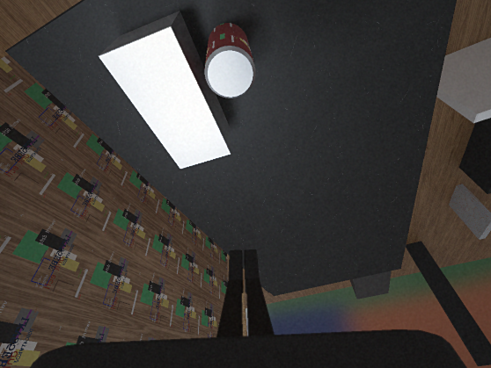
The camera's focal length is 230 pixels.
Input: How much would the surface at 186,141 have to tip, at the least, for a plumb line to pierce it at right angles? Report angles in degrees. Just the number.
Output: 0
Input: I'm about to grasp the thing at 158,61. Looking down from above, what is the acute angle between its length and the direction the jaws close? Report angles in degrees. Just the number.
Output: 73
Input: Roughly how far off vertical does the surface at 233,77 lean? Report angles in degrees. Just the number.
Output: 90
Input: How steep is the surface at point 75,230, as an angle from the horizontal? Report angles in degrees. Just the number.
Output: 90
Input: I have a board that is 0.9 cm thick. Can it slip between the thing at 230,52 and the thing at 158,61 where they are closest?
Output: Yep
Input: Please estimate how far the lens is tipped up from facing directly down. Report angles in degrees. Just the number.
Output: 47
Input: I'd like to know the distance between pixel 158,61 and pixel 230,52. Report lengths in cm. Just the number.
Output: 10.1
